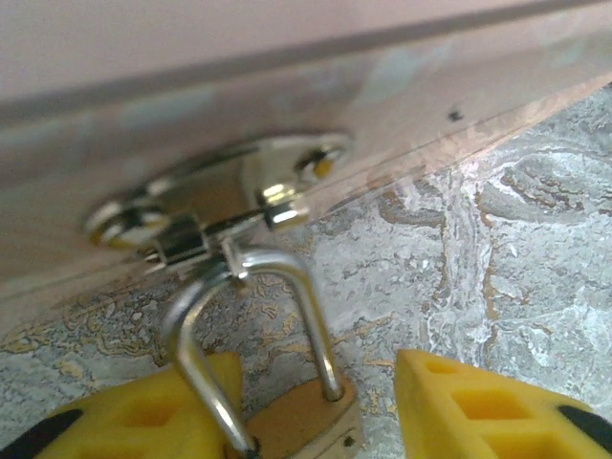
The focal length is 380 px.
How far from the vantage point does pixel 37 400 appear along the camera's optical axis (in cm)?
8.8

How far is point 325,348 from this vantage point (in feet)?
0.275

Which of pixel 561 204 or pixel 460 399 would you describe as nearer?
pixel 460 399

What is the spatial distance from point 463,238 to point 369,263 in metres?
0.038

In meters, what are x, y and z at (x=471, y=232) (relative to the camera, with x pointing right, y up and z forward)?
(0.059, -0.001, 0.132)

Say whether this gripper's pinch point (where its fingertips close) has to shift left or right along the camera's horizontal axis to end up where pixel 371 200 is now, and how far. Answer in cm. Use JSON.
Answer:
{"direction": "right", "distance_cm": 2.0}

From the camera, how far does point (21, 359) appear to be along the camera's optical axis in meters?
0.089

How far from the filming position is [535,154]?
0.151 meters

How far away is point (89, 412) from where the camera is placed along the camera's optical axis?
6.4cm

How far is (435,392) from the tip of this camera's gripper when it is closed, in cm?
3.4

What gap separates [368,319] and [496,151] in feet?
0.282

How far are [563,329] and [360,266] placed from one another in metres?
0.081

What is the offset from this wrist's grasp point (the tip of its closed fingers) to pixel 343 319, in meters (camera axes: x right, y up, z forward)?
(0.010, 0.008, 0.018)

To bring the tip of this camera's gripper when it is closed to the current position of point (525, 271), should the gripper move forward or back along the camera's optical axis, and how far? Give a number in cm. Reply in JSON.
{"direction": "forward", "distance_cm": 4.1}

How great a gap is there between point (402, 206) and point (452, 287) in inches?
1.25

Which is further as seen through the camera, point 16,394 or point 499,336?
point 499,336

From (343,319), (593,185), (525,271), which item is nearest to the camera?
(343,319)

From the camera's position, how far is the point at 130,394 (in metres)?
0.070

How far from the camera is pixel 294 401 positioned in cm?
9.4

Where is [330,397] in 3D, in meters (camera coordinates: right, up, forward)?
(0.006, -0.041, 0.091)

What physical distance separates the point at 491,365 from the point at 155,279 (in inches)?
4.22

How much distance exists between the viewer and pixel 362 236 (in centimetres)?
12.0

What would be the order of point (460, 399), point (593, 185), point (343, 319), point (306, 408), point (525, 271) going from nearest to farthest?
point (460, 399), point (306, 408), point (343, 319), point (525, 271), point (593, 185)

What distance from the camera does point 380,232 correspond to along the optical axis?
123 millimetres

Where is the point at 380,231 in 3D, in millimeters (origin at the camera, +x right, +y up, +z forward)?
(25, -1, 123)

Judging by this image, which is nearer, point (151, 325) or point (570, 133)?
point (151, 325)

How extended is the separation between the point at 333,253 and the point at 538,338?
0.261 ft
